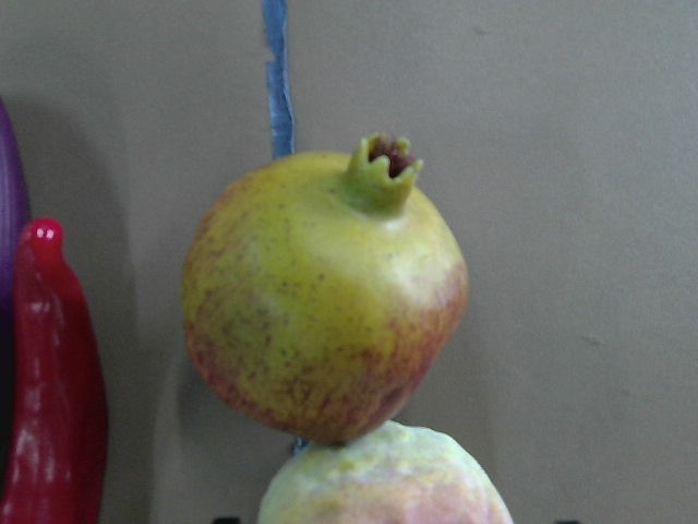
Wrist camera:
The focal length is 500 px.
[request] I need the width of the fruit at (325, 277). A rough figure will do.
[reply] 7 centimeters
